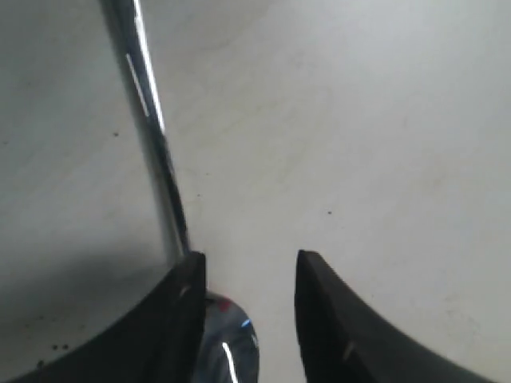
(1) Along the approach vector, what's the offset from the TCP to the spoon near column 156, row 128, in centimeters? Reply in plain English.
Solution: Estimated 3cm.
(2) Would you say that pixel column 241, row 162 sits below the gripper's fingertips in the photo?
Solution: No.
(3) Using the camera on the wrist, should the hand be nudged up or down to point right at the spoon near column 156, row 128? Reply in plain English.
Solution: Up, in its own frame.
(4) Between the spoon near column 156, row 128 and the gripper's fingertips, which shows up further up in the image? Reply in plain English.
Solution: In the image, the spoon near column 156, row 128 appears further up.
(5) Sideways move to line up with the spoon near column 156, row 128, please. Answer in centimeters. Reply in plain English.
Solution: 3cm to the left, more or less.
